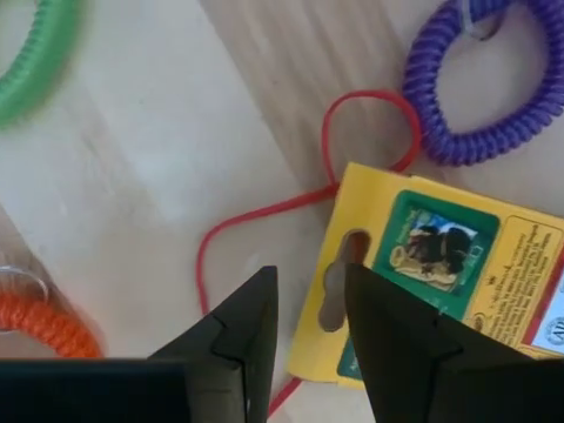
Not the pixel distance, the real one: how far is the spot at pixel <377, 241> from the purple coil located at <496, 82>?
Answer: Somewhere around 2.5 in.
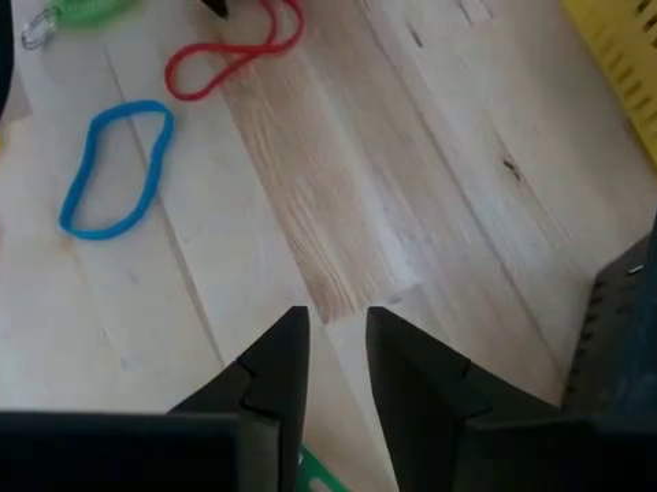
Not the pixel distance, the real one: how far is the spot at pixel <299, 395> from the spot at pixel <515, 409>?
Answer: Somewhere around 1.4 in.
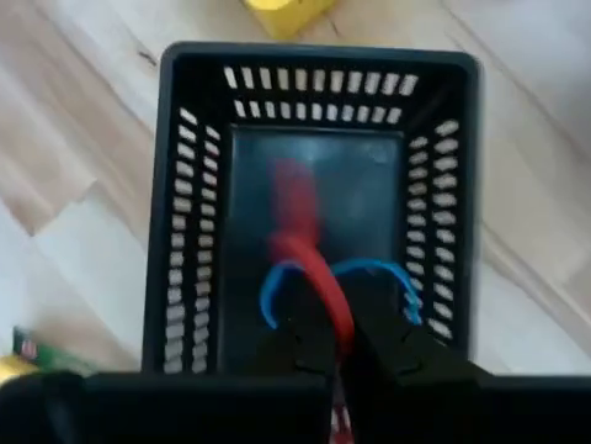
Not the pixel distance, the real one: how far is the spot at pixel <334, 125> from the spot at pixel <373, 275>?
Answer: Somewhere around 2.9 in.
